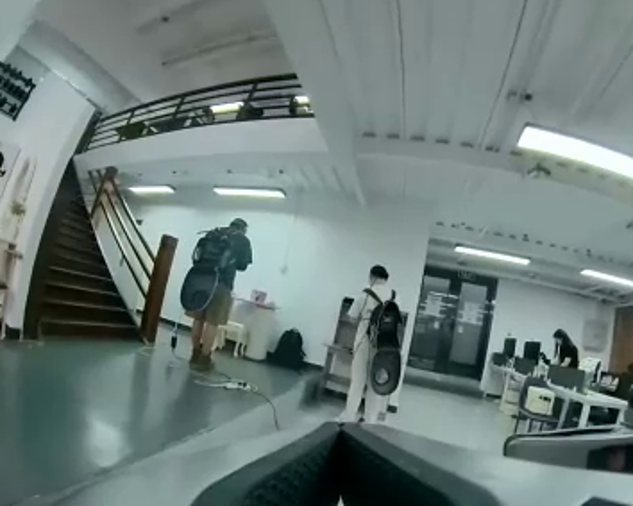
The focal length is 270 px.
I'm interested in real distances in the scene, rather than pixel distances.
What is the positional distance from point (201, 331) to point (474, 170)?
3.296 m

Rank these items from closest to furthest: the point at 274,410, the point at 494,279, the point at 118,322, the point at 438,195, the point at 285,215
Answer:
the point at 274,410 → the point at 118,322 → the point at 438,195 → the point at 285,215 → the point at 494,279

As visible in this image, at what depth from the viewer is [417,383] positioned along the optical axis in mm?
5005

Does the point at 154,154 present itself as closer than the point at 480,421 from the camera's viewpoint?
No

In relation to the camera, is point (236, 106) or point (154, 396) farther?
point (236, 106)

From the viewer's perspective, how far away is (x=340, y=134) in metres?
2.401

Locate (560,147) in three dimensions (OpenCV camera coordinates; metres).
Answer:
(1.629, -0.786, 1.417)

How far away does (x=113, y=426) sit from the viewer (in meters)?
0.973

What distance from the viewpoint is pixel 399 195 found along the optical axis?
3652 millimetres

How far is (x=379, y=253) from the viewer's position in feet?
11.859

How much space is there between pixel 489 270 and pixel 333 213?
3569mm

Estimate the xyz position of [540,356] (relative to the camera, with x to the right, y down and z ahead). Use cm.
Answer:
(332.0, 143.0, 304.4)

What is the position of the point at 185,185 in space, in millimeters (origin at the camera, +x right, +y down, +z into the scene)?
(-2440, -1311, 4819)

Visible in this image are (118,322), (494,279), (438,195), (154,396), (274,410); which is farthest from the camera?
(494,279)

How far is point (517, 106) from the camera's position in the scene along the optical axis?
1691 millimetres

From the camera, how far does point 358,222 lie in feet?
12.531

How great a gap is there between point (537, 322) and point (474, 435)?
3.560 m

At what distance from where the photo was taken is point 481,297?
527.9 centimetres

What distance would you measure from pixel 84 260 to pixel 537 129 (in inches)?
184.46

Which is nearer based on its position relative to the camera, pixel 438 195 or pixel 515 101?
pixel 515 101

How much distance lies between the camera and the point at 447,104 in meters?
1.981

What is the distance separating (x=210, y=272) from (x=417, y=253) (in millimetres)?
2575

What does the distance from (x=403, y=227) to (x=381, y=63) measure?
2.228 m
